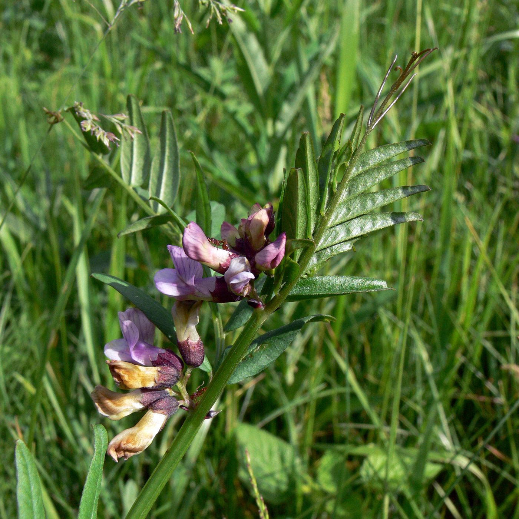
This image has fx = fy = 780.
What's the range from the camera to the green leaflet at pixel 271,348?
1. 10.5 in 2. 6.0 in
2
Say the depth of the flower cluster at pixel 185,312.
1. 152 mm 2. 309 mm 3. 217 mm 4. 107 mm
1
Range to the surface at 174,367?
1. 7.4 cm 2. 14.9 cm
2
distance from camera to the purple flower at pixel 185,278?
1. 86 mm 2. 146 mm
2
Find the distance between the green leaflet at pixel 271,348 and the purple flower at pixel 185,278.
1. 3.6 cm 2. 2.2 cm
2
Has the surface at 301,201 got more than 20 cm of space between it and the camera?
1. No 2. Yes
1
